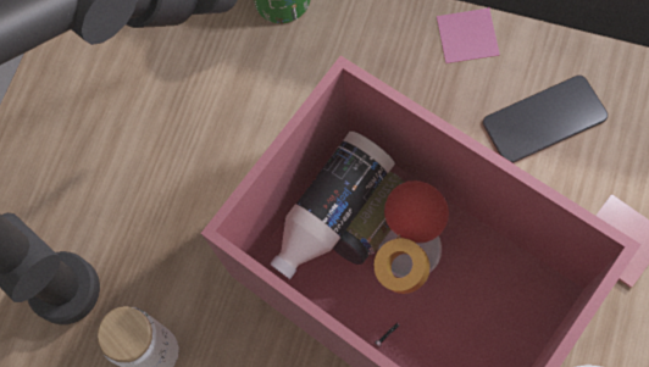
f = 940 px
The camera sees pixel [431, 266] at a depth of 4 feet.
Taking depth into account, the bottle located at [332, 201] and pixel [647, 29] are 2 feet apart.
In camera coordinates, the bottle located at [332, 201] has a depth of 4 feet.
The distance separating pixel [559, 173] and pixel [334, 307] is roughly 1 foot.
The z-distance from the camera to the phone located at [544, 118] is 4 feet.
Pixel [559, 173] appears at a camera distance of 4 feet.
